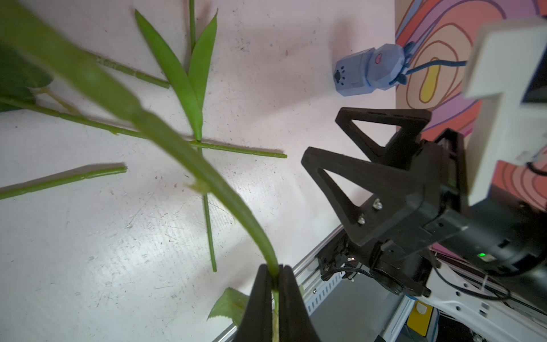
Query: The surface at x=142, y=222 or the surface at x=349, y=247: which one is farther away from the camera?
Result: The surface at x=349, y=247.
Query: what is distance of the surface at x=430, y=18 to the camera
Result: Roughly 41.1 centimeters.
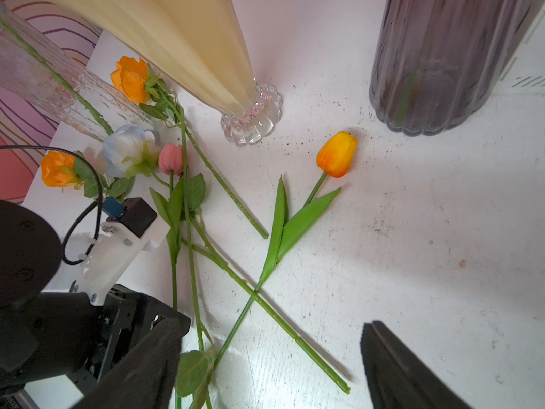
Query: The surface at x=389, y=65 or the white-blue bloom at pixel x=128, y=149: which one is farther away from the camera?
Result: The white-blue bloom at pixel x=128, y=149.
Query: what is distance of the pink tulip bud at pixel x=171, y=159 to the camera
Result: Roughly 32.8 centimeters.
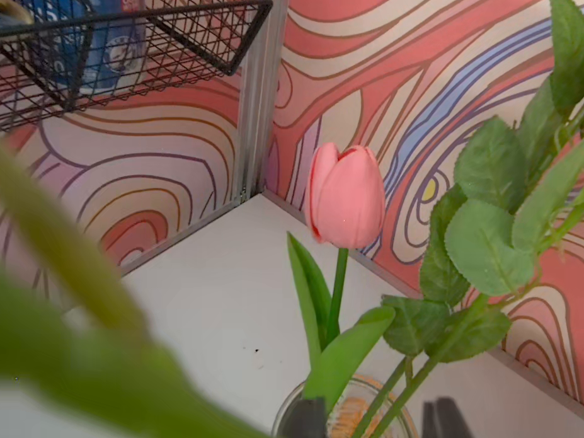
Query: The pink tulip at pixel x=344, y=198 or the surface at x=514, y=38: which one is farther away from the camera?
Result: The surface at x=514, y=38.
Query: what is distance of the surface at x=452, y=116 to the camera
Result: Roughly 46.7 centimeters.
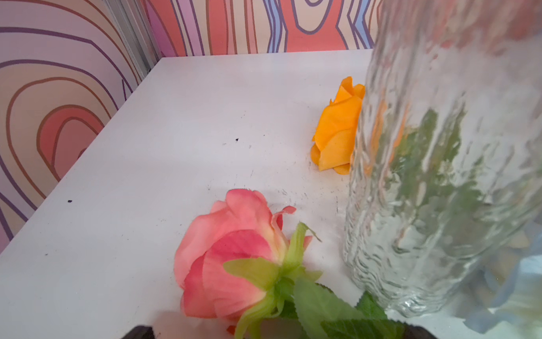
Query: The surface at x=93, y=190 or the orange bud at pixel x=336, y=130: which one is farther away from the camera?
Result: The surface at x=93, y=190.
Query: what is distance of the surface at x=22, y=47 to the camera
Result: Roughly 29.2 centimeters.
